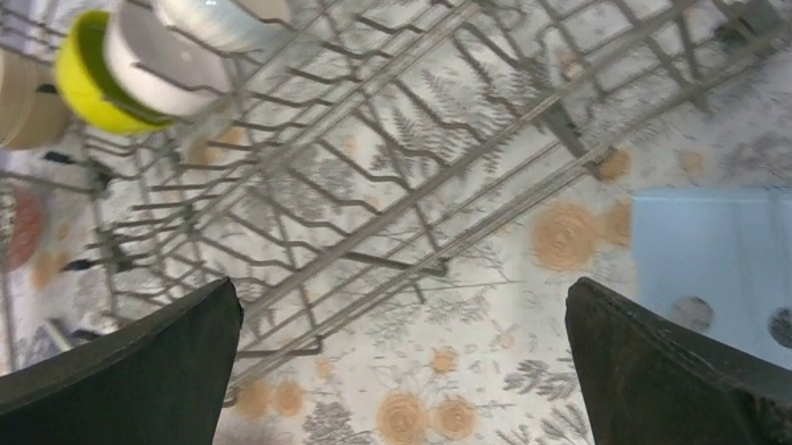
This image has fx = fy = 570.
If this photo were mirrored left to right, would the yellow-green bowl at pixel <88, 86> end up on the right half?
Yes
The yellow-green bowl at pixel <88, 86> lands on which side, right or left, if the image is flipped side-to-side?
Right
